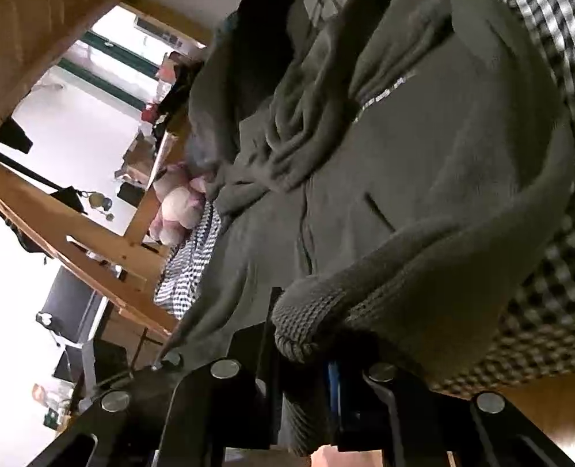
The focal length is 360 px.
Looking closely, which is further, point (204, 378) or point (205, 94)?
point (205, 94)

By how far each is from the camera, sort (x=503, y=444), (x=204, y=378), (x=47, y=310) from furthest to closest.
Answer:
(x=47, y=310) → (x=204, y=378) → (x=503, y=444)

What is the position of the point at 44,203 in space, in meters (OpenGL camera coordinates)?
(-0.907, 0.103, -1.099)

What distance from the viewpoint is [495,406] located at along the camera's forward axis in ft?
0.215

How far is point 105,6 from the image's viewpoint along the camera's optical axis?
131.7 centimetres

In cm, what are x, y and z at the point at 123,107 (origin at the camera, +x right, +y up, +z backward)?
(-141.2, 105.6, -267.5)

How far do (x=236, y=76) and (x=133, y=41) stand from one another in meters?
1.928

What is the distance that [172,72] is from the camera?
2.016 meters

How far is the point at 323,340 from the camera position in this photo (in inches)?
3.67

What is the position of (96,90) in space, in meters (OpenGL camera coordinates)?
(-1.679, 1.220, -2.595)

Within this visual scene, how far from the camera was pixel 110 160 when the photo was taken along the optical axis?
8.751ft

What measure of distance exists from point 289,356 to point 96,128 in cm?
317.4

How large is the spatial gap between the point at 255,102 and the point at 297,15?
9.19 inches

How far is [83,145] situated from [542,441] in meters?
3.182

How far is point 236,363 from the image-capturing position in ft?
0.283

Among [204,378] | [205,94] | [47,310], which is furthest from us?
[47,310]

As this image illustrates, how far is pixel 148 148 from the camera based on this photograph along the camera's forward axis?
216.8 centimetres

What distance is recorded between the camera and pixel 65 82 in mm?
2567

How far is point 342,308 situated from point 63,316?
280.0cm

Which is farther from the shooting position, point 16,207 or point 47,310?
point 47,310

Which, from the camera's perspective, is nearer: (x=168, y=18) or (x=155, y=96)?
(x=168, y=18)

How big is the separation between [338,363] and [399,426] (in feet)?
0.089

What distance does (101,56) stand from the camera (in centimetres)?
232.6
